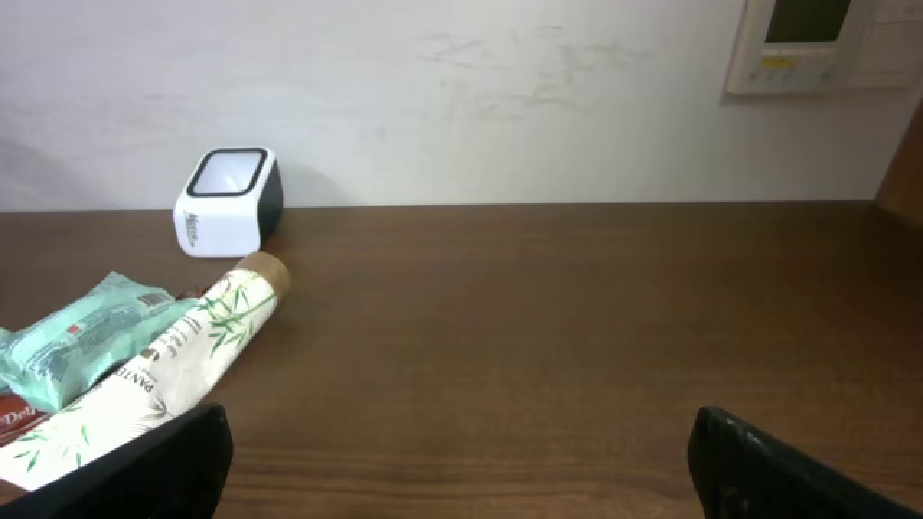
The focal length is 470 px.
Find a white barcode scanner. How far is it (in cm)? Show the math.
Location: (228, 203)
Opposite edges: (176, 202), (281, 202)
Size in the image = 281 - 176 = 105 px
Real size ~ 11.5 cm
Distance from the camera = focal length * real size / size in the image = 470 * 11.5 / 105 = 51.5 cm
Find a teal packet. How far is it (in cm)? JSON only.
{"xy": [59, 353], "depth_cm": 28.6}
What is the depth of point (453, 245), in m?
0.533
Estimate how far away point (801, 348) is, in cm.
37.1
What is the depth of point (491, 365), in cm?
35.7
